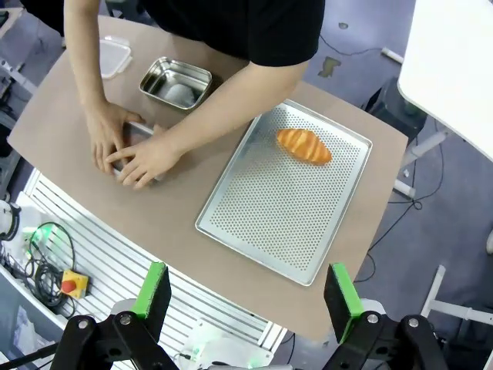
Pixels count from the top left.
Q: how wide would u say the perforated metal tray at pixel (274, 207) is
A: Approximately 30.7 cm
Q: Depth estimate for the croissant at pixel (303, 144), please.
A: Approximately 64.3 cm
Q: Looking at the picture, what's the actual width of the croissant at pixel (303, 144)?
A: Approximately 7.3 cm
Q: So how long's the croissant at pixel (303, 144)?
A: Approximately 12.9 cm
